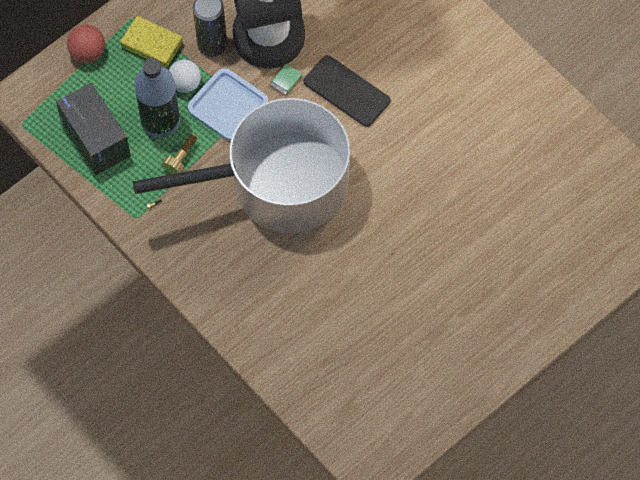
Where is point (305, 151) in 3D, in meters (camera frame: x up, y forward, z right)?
(0.152, 4.236, -0.025)

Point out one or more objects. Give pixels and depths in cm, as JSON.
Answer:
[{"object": "phone", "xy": [347, 90], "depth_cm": 428.1}, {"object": "can", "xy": [210, 27], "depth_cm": 422.6}]

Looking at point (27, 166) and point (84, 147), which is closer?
point (84, 147)

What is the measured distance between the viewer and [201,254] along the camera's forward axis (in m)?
4.161

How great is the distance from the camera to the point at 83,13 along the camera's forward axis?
488.7cm

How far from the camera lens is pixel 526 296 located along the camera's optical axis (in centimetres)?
411.8

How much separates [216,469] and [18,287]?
57.8 cm

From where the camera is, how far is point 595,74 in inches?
208.70

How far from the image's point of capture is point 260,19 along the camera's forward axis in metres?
4.181

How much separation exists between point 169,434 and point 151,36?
0.993 metres

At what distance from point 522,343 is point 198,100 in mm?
711

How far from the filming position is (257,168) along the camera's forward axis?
422.4 centimetres

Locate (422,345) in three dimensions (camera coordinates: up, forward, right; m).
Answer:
(-0.174, 4.084, 0.169)

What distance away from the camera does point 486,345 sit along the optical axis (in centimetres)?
408.2

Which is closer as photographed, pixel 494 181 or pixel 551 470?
pixel 494 181

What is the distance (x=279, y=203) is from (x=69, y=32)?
556 mm

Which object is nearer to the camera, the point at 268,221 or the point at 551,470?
the point at 268,221

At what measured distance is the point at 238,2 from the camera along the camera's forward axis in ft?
13.644
